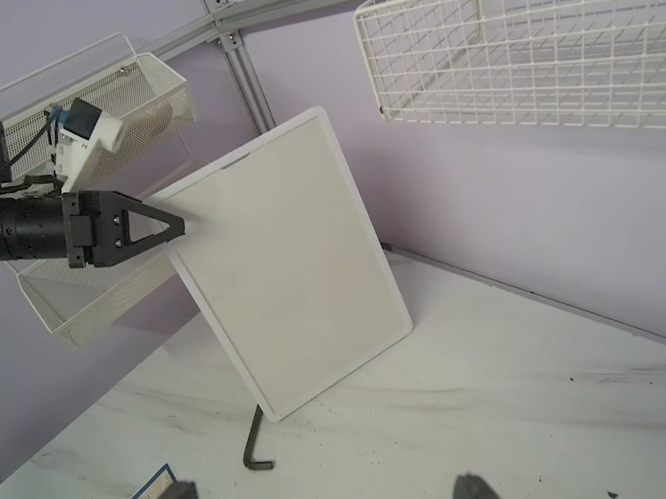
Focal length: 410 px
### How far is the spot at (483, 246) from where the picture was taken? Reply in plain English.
I'd estimate 600mm.

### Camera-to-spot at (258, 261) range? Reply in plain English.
Maybe 491mm.

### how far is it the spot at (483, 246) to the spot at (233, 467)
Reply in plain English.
Just about 441mm.

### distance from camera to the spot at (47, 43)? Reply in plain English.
570mm, roughly.

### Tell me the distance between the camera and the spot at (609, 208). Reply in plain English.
It's roughly 442mm from the lens.

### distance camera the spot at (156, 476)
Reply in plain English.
It's roughly 526mm from the lens.

